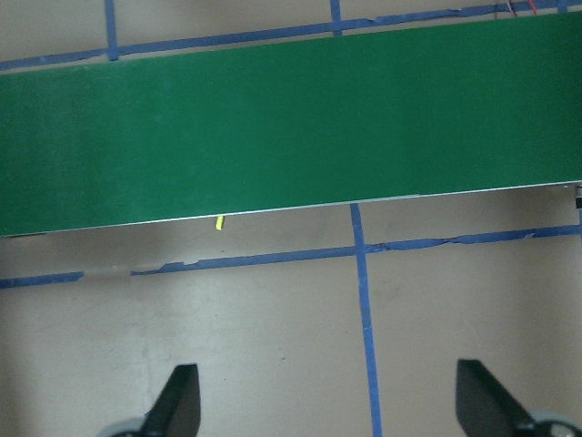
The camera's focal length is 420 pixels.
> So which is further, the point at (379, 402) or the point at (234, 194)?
The point at (379, 402)
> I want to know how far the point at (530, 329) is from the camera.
Roughly 45.7 cm
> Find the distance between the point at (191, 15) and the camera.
Roughly 45.1 cm
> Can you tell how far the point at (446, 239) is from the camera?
Roughly 45.4 cm
